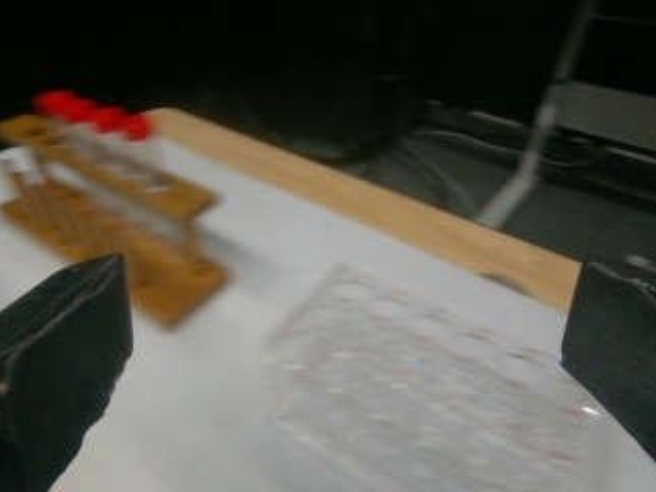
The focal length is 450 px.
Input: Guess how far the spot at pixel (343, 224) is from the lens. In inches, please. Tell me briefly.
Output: The spot at pixel (343, 224) has a depth from the camera of 16.8 inches.
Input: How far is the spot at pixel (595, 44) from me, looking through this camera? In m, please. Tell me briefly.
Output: In this image, the depth of the spot at pixel (595, 44) is roughly 1.621 metres.
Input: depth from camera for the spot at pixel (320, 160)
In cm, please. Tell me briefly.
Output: The estimated depth of the spot at pixel (320, 160) from the camera is 172.0 centimetres.
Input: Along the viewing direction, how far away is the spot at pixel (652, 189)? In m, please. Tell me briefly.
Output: Relative to the camera, the spot at pixel (652, 189) sits at a depth of 1.682 metres.
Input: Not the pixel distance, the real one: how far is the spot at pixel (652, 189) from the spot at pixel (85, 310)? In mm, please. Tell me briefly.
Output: distance from the spot at pixel (652, 189) to the spot at pixel (85, 310) is roughly 2030 millimetres
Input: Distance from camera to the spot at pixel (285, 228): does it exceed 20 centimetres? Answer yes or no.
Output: yes
